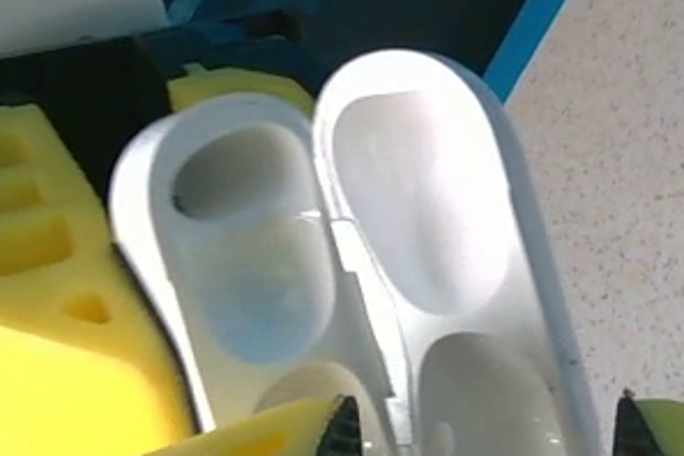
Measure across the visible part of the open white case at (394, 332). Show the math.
Physical size ≈ 4.0 cm
Edges: (189, 390), (558, 287)
Apparent size = sqrt((558 - 189)^2 + (390 - 287)^2) = 383 px
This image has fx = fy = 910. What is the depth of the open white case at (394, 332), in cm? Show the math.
Depth = focal length * physical size / apparent size = 910 * 4.0 / 383 = 9.5 cm
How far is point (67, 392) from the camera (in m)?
0.10
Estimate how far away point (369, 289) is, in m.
0.10
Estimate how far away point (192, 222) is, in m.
0.10
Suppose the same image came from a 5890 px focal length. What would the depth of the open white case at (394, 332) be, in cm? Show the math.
Depth = focal length * physical size / apparent size = 5890 * 4.0 / 383 = 61.5 cm
